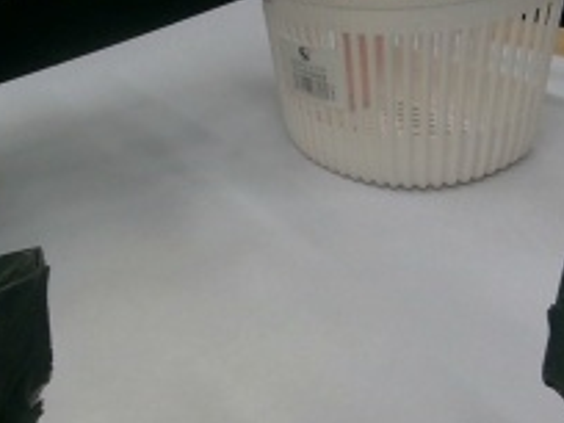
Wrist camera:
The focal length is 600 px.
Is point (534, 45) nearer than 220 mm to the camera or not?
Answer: no
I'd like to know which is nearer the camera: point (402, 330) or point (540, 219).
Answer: In the depth comparison of point (402, 330) and point (540, 219), the closer one is point (402, 330).
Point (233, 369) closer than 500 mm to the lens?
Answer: yes
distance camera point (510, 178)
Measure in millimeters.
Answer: From the viewpoint of this photo, point (510, 178) is 316 mm away.
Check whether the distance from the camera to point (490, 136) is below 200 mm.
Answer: no
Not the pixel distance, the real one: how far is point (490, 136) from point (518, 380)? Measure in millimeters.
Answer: The Euclidean distance from point (490, 136) to point (518, 380) measures 132 mm.
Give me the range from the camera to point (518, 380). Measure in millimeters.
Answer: Point (518, 380) is at a depth of 211 mm.
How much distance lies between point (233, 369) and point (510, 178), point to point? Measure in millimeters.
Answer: The real-world distance between point (233, 369) and point (510, 178) is approximately 177 mm.
